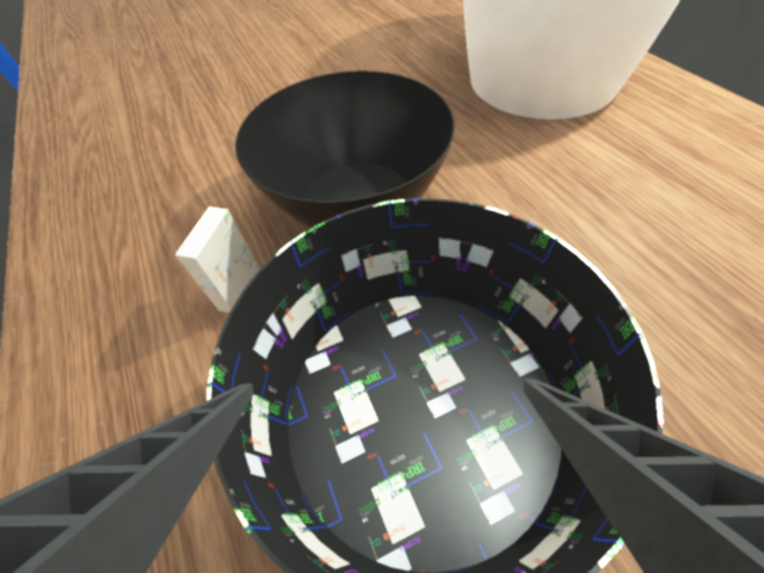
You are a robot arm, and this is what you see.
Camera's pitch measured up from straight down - 35 deg
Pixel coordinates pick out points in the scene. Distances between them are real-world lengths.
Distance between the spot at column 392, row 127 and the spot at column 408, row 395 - 0.249 meters
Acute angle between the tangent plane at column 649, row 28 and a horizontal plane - 81 deg
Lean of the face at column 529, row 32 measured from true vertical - 8 deg
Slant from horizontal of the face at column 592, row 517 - 83 deg
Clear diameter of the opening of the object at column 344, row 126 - 0.168 meters
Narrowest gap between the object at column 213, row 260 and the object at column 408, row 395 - 0.061 meters
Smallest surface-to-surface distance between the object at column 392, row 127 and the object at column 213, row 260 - 0.026 meters
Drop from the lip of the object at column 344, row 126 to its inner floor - 0.074 meters
